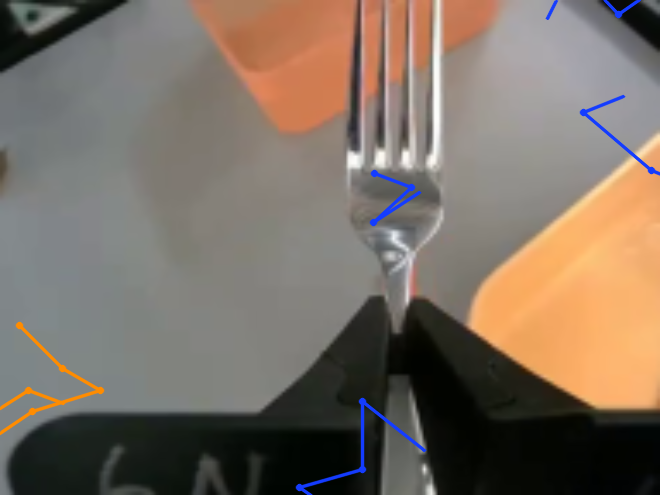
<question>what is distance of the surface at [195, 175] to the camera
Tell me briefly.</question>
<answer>28.6 cm, roughly.</answer>
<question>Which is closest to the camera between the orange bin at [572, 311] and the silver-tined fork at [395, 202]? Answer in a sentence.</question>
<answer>That's the silver-tined fork.</answer>
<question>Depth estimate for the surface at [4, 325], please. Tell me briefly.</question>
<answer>Around 27.2 cm.</answer>
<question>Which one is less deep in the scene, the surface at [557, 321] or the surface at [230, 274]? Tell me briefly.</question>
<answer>the surface at [557, 321]</answer>
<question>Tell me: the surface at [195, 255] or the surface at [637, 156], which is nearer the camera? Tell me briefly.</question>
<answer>Should be the surface at [637, 156].</answer>
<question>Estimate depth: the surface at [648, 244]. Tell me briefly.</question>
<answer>About 22.3 cm from the camera.</answer>
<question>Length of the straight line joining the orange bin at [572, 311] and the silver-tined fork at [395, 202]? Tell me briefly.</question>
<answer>Looks like 15.9 cm.</answer>
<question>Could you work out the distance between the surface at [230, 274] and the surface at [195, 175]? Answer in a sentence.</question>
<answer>I'd say 7.1 cm.</answer>
